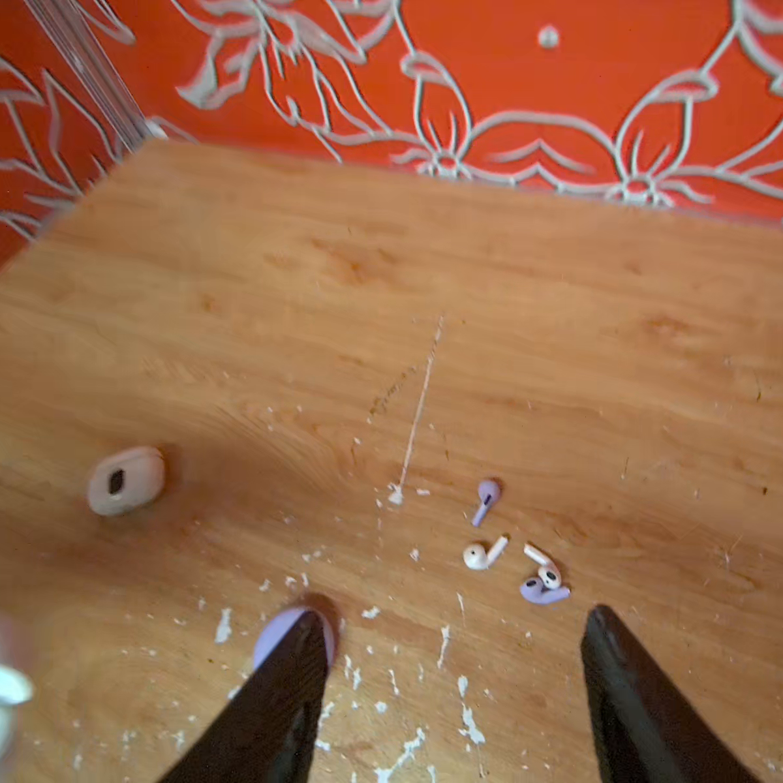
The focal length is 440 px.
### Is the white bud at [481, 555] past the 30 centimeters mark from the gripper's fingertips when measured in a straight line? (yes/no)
no

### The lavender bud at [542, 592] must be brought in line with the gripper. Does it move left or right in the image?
left

